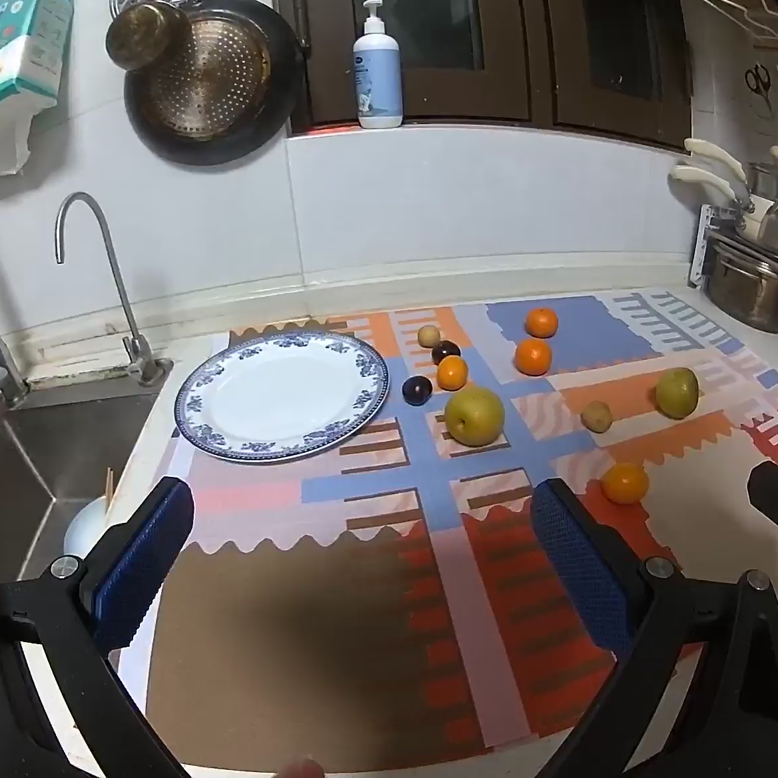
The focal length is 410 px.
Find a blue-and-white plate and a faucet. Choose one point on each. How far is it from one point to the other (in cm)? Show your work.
Blue-and-white plate: at (290, 394), depth ≈ 40.7 cm
Faucet: at (8, 376), depth ≈ 45.7 cm
Gap in the image plane ≈ 47.2 cm
Depth gap = 45.7 - 40.7 = 5.0 cm
Straight-line distance = √(gap in the image plane² + depth gap²) = √(47.2² + 5.0²) = 47.5 cm
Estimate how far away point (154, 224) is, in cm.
48.2
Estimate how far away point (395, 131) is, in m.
0.46
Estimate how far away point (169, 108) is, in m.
0.37
